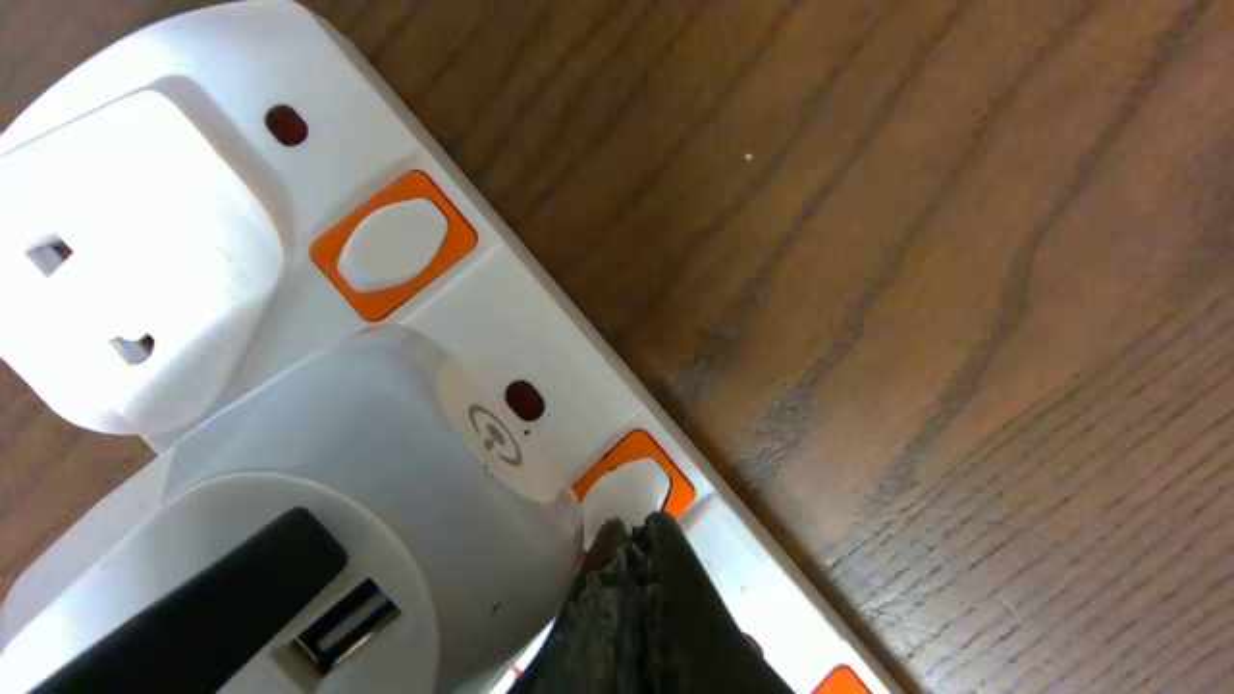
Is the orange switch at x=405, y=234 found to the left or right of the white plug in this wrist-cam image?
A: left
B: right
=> B
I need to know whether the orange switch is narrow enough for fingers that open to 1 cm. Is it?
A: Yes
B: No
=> B
